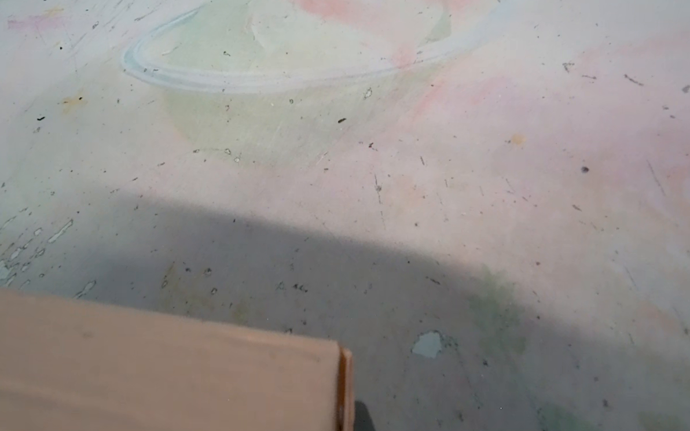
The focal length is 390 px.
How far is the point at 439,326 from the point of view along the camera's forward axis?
16.8 cm

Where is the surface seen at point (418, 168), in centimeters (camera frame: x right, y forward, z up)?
(3.8, 20.4, 2.3)

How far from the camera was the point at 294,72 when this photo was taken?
254 millimetres

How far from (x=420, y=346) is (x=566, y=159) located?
11.1 cm

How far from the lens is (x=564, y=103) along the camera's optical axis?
208 millimetres

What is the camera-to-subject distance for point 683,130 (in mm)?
190

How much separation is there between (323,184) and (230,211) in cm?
5.3

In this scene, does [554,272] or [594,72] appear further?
[594,72]

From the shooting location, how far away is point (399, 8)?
26.5cm

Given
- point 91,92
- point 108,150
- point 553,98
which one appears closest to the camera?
point 553,98

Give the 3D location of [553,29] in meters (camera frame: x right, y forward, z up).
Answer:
(0.123, 0.233, 0.103)

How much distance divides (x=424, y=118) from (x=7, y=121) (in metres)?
0.31

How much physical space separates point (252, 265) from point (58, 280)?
112 mm

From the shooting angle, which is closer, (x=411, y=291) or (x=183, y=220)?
(x=411, y=291)

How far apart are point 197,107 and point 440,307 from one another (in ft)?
0.63

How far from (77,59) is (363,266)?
0.29 meters

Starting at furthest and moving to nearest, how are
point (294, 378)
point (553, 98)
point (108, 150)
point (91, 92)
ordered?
point (91, 92) > point (108, 150) > point (553, 98) > point (294, 378)

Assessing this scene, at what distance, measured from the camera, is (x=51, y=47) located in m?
0.32

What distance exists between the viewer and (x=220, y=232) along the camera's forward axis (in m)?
0.21

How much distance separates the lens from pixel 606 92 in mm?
207

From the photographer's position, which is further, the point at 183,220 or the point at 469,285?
the point at 183,220

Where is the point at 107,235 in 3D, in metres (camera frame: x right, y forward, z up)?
(-0.135, 0.218, -0.011)

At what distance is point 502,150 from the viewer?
201 mm
